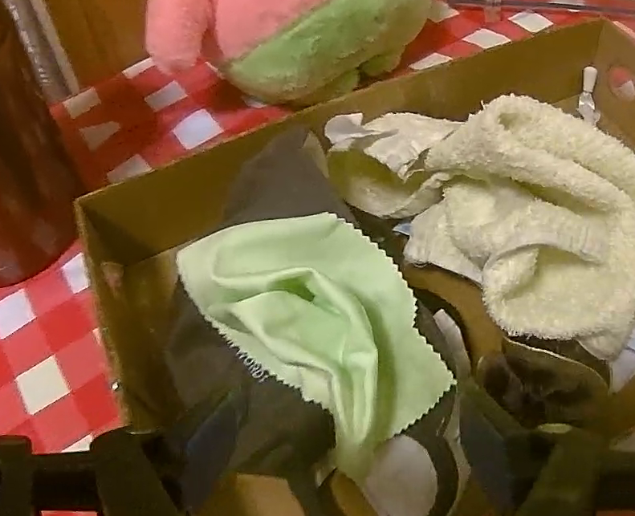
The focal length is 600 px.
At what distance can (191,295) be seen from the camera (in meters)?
0.238

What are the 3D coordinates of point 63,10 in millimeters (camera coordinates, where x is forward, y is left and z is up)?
(388, 190, 182)

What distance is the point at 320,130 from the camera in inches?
12.07

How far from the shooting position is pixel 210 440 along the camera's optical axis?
115 mm

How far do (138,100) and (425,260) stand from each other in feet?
0.840

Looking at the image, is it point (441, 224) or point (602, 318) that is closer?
point (602, 318)

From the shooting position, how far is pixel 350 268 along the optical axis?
8.79 inches

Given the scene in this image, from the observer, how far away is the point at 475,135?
0.231 metres

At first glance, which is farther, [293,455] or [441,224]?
[441,224]

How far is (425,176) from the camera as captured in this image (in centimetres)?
27.7

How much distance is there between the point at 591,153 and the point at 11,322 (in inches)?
12.47

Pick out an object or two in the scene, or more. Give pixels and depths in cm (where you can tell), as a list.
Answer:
- cream towel (558, 197): 22.7 cm
- light green cloth (308, 318): 21.4 cm
- grey pouch (269, 173): 24.8 cm
- cardboard box (99, 247)

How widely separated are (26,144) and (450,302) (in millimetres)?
244

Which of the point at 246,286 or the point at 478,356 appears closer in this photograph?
the point at 246,286

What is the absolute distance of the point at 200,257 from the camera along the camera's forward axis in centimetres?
23.1

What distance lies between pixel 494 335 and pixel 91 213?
209 millimetres

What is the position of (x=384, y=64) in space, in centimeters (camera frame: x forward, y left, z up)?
(39.3, -4.5, 13.2)

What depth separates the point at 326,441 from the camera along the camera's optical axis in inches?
9.18
